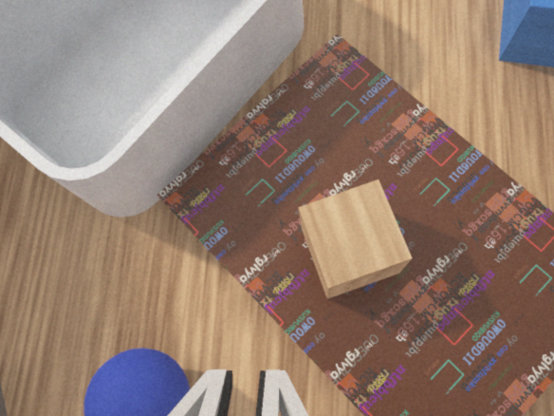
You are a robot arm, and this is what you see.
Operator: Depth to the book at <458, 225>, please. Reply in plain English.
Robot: It's roughly 224 millimeters from the lens.
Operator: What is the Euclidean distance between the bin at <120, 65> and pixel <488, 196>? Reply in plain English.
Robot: Estimated: 190 millimeters.
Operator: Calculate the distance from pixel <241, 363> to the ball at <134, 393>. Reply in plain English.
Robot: Looks like 52 millimeters.
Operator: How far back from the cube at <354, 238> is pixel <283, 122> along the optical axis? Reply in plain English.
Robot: 52 millimeters behind.
